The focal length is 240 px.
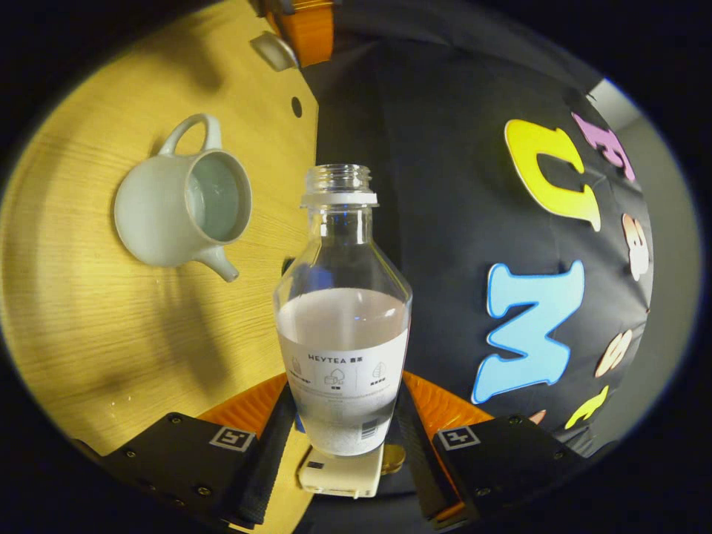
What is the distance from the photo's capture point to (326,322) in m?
0.084

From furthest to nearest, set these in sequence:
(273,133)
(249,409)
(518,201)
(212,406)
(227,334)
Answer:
1. (518,201)
2. (273,133)
3. (227,334)
4. (212,406)
5. (249,409)

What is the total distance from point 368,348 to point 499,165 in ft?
1.736

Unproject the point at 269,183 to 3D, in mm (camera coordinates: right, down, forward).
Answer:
(-129, -144, 319)

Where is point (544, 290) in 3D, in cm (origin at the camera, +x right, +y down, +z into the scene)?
(41.3, 5.3, 39.1)

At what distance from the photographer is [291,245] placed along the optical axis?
1.322 feet

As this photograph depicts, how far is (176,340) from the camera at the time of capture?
14.4cm

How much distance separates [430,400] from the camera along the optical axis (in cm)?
10.0

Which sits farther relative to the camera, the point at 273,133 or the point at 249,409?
the point at 273,133

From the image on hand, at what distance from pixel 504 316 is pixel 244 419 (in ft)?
1.579

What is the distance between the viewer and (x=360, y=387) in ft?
0.296

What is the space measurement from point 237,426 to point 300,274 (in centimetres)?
8.3

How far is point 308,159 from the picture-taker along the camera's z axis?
0.462 meters

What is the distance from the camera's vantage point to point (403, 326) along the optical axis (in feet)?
0.314

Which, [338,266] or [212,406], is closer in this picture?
[338,266]

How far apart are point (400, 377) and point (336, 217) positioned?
0.094 metres

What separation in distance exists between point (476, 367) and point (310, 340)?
0.472 m

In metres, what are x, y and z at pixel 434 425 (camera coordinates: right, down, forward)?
(0.036, 0.078, 0.077)

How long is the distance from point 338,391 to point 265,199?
30.7 centimetres

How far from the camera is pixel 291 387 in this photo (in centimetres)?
10.6

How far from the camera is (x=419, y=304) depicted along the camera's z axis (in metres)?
0.427

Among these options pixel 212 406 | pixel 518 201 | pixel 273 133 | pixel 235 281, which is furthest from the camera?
pixel 518 201

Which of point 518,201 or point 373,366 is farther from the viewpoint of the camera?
point 518,201
